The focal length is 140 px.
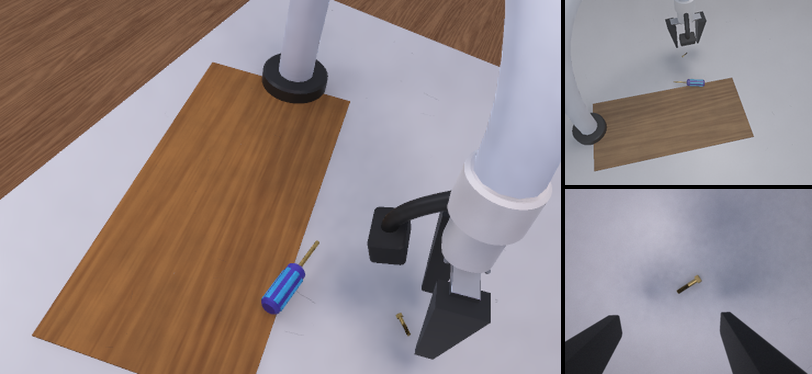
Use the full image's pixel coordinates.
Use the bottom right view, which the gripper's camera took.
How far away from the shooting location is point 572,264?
12.0 centimetres

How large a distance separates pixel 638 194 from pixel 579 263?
76 millimetres

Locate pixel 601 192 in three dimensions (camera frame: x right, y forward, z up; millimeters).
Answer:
(-63, 102, 64)

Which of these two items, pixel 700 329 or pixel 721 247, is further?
pixel 700 329

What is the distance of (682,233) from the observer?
111mm

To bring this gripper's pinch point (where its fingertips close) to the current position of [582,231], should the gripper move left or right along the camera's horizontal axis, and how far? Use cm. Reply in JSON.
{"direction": "left", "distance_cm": 7.2}

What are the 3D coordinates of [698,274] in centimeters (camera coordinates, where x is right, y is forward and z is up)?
(0.9, 12.3, 0.6)

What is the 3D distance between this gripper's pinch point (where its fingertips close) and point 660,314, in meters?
0.047

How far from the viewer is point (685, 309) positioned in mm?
134

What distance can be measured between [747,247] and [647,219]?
3.20 inches

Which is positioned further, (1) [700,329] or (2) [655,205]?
(1) [700,329]

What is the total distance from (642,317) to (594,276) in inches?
2.19

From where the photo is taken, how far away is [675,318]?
0.138 metres

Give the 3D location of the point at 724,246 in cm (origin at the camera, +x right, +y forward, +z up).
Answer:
(2.9, 11.4, 2.8)

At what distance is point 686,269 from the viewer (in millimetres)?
121

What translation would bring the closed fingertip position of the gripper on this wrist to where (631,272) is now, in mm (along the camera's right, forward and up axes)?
(-38, 31, 35)

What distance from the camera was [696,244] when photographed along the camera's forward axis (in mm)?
114

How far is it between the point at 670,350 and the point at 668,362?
1.7 centimetres

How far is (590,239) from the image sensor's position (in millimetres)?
113

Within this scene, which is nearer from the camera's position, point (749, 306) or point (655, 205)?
point (655, 205)

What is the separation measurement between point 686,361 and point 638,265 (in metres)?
0.114

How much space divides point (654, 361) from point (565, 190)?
17.1 cm

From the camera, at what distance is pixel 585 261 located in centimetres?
11.9

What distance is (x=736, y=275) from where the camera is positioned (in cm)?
12.2

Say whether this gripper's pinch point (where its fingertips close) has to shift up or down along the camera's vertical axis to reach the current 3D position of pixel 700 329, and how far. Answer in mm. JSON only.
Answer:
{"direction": "down", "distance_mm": 21}
